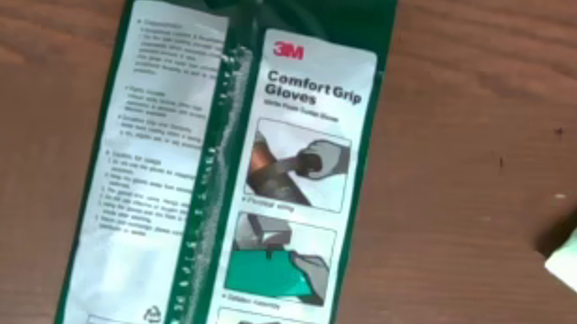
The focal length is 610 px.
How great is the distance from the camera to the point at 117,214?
0.284 meters

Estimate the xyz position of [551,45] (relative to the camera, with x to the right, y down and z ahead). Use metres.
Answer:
(0.143, -0.064, 0.341)

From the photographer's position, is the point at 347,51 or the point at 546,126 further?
the point at 546,126

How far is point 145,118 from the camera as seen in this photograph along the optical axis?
29.2 cm

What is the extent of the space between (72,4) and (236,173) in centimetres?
12.0

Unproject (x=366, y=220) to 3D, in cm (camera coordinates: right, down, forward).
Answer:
(3.9, 3.0, 31.6)

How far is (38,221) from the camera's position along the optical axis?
29.1 centimetres

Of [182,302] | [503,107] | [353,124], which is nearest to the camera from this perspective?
[182,302]

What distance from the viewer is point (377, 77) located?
31.7 cm

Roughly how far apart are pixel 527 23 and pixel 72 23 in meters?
0.243

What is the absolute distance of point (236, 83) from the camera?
30.0 cm

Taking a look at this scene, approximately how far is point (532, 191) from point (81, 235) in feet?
0.769

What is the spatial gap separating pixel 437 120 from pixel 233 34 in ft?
0.382

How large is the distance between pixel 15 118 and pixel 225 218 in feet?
0.378

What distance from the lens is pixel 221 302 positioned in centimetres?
28.7

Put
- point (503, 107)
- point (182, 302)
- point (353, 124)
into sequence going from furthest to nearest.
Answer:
point (503, 107) → point (353, 124) → point (182, 302)

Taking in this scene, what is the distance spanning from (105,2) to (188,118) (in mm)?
75

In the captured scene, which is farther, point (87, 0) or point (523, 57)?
point (523, 57)

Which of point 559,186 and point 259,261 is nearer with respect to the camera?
point 259,261

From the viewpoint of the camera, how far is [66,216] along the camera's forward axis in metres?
0.293

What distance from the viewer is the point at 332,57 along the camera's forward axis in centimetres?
31.2

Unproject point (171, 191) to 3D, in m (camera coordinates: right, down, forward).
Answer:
(-0.056, 0.014, 0.289)

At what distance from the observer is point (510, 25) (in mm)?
338
